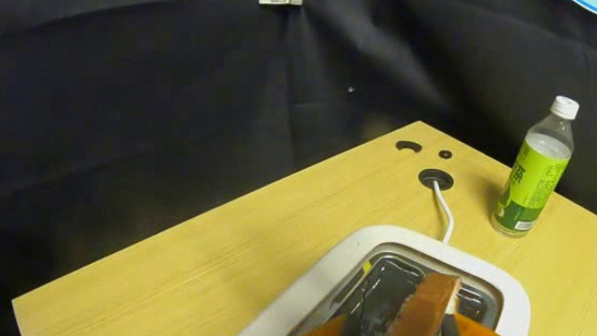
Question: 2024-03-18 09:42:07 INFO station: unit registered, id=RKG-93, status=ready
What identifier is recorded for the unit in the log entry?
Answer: RKG-93

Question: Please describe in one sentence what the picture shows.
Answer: The picture shows a light wooden table in front of a black cloth backdrop, with a bottle bearing a green label on the right and a white-rimmed object with a dark interior at the bottom, partly covered by an orange-brown gripper.

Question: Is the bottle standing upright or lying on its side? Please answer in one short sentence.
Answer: The bottle is standing upright.

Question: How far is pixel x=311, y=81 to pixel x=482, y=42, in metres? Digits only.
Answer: 0.417

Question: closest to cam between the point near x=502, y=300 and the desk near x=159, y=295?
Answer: point near x=502, y=300

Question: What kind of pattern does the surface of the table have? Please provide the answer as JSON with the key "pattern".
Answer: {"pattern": "wood grain"}

